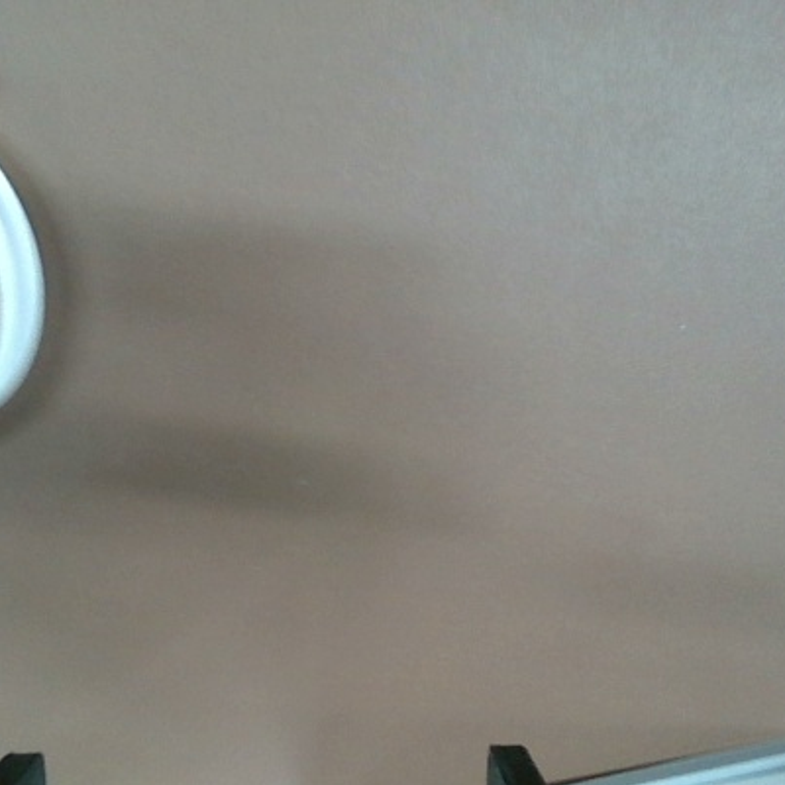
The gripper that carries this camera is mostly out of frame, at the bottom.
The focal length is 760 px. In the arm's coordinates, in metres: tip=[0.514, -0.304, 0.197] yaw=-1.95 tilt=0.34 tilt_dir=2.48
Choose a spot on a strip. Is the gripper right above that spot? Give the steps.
Strip: pixel (20, 293)
Going straight down, the gripper lands at: (335, 442)
Offset right in the picture ≈ -0.130 m
Offset up in the picture ≈ 0.070 m
Picture right, in the arm's axes = (cos(yaw), sin(yaw)) = (cos(-1.95), sin(-1.95)) = (-0.370, -0.929)
Picture up, in the arm's axes = (-sin(yaw), cos(yaw)) = (0.929, -0.370)
Move = offset right * picture right + offset up * picture up = -0.130 * (-0.370, -0.929) + 0.070 * (0.929, -0.370) = (0.113, 0.095) m
Target = tip + move = (0.514, -0.304) + (0.113, 0.095) = (0.627, -0.209) m
Distance to move = sqrt(0.113^2 + 0.095^2) = 0.148 m
Lined up (within 0.02 m)? 0.148 >= 0.02, so no
